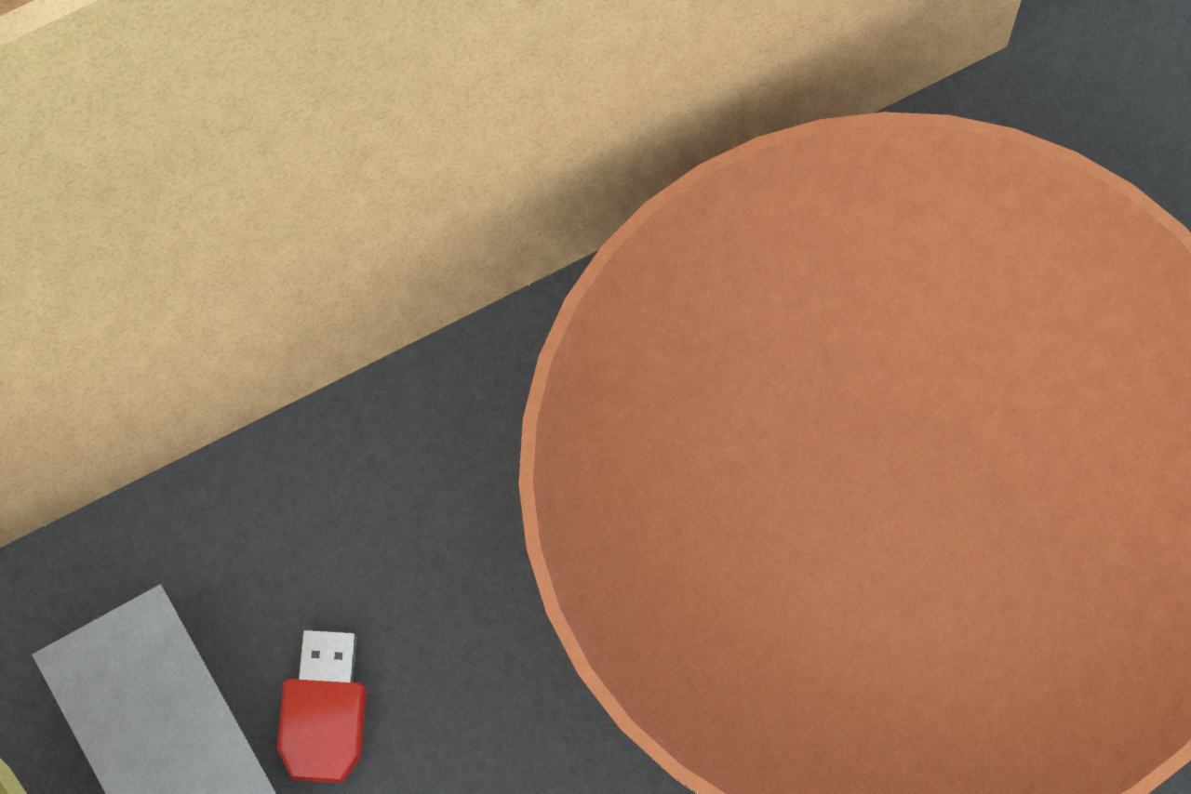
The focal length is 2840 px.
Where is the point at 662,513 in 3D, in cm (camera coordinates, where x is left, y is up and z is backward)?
(-1.5, -2.7, -65.5)

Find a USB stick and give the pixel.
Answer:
(323, 710)

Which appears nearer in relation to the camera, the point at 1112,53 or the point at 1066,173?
the point at 1066,173

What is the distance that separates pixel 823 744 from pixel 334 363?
14.4 centimetres

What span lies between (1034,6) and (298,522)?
8.80 inches

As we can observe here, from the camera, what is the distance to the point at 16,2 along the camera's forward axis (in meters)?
0.71

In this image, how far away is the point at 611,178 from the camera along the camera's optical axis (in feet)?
2.13

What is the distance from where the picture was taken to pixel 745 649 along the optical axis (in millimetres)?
650

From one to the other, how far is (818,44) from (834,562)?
0.12 metres

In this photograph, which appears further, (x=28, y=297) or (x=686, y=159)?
(x=686, y=159)

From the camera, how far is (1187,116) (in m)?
0.70

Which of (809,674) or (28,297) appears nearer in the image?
(28,297)

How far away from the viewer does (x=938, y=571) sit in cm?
65.7

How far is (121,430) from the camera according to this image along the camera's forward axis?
0.64m

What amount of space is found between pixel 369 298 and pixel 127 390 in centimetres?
6.0

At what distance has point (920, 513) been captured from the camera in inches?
26.05

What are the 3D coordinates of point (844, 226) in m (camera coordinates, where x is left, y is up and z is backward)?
(-0.058, 0.040, -0.659)

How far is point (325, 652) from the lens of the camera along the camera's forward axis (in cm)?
64.9
